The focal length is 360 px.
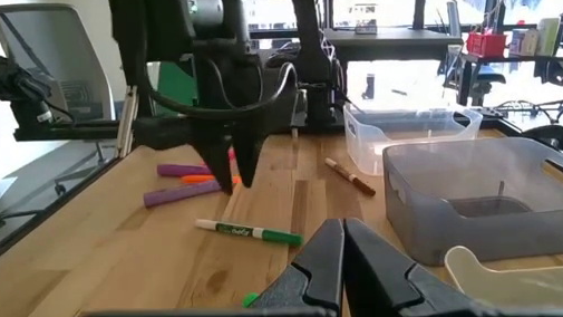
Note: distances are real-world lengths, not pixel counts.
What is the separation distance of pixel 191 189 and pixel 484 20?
3690mm

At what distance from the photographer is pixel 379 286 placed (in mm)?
66

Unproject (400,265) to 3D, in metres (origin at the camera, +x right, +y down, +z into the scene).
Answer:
(0.025, 0.022, 0.072)

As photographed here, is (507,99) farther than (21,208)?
Yes

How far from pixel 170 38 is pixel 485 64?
2.55 metres

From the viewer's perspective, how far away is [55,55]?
2097 millimetres

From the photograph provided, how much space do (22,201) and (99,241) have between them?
2563 mm

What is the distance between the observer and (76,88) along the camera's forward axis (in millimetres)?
2172

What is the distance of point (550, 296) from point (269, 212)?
30.6cm

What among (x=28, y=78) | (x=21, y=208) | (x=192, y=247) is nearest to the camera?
(x=192, y=247)

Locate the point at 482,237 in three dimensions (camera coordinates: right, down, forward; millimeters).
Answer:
(191, 75, 324)

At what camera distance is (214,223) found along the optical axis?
44.1 centimetres

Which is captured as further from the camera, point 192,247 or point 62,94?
point 62,94

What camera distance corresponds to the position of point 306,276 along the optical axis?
6.8 centimetres

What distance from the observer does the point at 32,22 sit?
200.3 centimetres

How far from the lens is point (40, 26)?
2017 mm

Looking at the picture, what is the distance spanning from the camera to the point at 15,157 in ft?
9.92

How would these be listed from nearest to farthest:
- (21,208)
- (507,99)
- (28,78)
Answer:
(28,78), (21,208), (507,99)

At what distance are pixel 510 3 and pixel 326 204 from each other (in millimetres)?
3696

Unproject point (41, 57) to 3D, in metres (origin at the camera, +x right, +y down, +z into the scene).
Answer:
(-1.303, -0.549, 2.096)

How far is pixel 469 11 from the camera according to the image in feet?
10.76

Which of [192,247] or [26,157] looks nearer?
[192,247]

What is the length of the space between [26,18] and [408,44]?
6.385 feet
